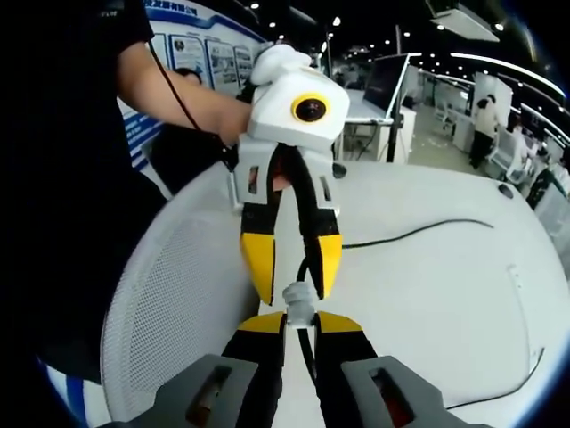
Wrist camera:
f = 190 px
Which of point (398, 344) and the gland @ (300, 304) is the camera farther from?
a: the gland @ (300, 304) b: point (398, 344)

b

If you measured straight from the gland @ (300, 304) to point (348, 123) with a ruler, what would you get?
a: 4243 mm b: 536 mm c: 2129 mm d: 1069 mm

b

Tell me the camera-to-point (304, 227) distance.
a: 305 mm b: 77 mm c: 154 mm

c

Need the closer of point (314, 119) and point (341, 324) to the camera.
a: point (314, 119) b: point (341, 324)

b

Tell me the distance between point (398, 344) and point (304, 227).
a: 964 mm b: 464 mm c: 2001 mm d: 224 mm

d

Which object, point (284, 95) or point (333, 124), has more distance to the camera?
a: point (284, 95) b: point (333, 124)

b

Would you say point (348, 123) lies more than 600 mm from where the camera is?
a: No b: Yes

a

